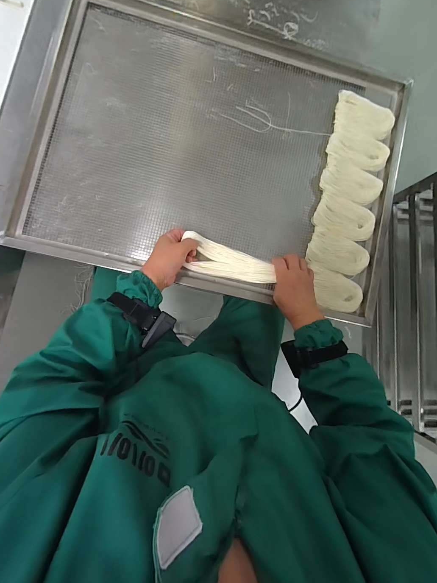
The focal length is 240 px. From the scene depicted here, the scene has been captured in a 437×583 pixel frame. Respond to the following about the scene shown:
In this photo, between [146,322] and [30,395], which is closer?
[30,395]

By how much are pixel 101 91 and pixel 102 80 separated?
2.2 centimetres

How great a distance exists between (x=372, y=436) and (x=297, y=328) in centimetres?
18.8

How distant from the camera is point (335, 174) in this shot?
1.814ft

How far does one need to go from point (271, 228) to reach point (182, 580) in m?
0.538

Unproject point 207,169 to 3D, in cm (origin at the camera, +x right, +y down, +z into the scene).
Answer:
(-2.6, -27.4, 54.8)

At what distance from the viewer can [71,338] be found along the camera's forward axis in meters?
0.327

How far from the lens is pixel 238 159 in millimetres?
554

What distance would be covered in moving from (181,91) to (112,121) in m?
0.168

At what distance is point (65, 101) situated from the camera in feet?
1.684

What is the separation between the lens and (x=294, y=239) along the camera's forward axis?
561mm

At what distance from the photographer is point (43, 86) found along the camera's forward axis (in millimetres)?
501

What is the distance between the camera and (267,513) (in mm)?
214

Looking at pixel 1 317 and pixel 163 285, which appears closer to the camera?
pixel 163 285

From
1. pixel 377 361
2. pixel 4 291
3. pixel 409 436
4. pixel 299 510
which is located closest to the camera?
pixel 299 510

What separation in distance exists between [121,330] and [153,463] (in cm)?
20.3

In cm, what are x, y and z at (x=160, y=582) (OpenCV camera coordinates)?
(-2.9, 14.4, 12.2)

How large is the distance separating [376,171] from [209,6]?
54.7 cm

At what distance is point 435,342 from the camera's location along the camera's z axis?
31.43 inches

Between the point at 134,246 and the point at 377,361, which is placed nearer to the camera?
the point at 134,246

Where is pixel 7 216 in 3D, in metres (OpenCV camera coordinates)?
(-0.423, -0.149, 0.479)

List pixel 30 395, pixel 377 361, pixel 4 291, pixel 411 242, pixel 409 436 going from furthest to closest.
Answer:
pixel 377 361 > pixel 411 242 > pixel 4 291 > pixel 409 436 > pixel 30 395

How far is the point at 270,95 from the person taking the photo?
0.567 m
